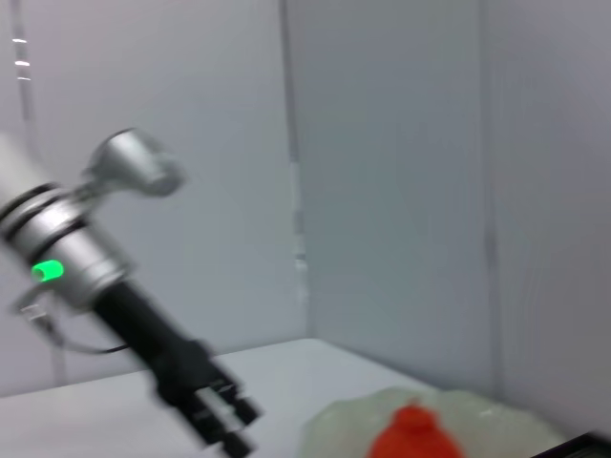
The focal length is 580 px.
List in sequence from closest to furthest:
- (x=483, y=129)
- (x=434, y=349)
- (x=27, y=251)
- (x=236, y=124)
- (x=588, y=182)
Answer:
(x=27, y=251) < (x=588, y=182) < (x=483, y=129) < (x=434, y=349) < (x=236, y=124)

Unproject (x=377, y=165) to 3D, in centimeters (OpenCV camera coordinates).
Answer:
(9.5, -9.4, 83.6)

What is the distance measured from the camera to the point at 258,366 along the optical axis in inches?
34.73

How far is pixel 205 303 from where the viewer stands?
0.945 m

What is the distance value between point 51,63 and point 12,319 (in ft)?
1.166

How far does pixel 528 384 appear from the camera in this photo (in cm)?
66.5

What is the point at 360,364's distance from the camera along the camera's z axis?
86.7 cm

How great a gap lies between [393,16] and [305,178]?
0.319 m

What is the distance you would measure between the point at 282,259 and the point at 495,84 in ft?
1.611

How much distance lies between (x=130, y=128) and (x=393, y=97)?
39.0 cm

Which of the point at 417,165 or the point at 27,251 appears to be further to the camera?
the point at 417,165

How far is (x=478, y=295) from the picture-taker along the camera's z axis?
709mm

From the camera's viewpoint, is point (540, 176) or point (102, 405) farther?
point (102, 405)

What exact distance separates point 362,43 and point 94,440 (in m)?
0.620

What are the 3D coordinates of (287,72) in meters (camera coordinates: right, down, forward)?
(-0.041, -0.270, 0.993)

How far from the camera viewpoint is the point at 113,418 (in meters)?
0.704

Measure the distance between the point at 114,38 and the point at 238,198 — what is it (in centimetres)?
30.2

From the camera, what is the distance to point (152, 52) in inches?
34.34

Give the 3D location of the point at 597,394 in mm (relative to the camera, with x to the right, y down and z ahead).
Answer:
(289, 167, 592)

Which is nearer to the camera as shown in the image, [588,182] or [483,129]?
[588,182]

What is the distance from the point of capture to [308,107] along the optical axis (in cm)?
96.1

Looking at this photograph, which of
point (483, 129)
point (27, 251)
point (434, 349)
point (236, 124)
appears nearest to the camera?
point (27, 251)

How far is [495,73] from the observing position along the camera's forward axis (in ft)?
2.132
